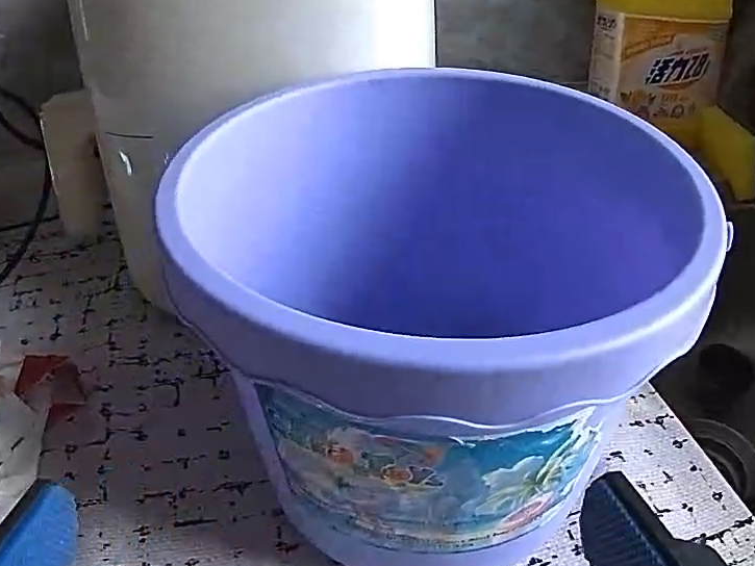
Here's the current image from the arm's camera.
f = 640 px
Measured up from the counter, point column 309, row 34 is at 18.3 centimetres.
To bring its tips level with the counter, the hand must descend 15.4 centimetres.
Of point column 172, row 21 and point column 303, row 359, point column 303, row 359 is lower.
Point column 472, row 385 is 15.7 centimetres above the counter.
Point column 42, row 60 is 13.4 centimetres above the counter.
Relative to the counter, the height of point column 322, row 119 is 15.0 centimetres.
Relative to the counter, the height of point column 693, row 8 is 15.6 centimetres.
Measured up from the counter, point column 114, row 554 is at 0.0 centimetres.
